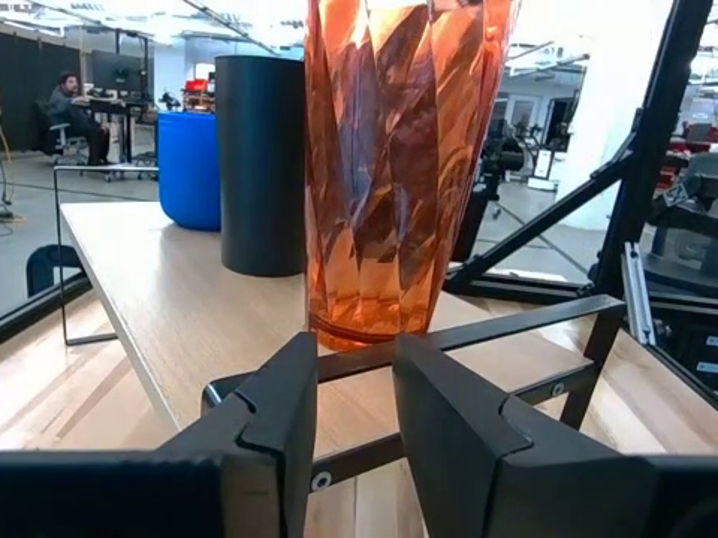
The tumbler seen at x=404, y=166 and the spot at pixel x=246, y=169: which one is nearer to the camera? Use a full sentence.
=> Comparing how far the tumbler seen at x=404, y=166 and the spot at pixel x=246, y=169 are from the camera, the nearer is the tumbler seen at x=404, y=166.
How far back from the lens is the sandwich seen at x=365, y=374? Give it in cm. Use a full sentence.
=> The camera can't see the sandwich from here.
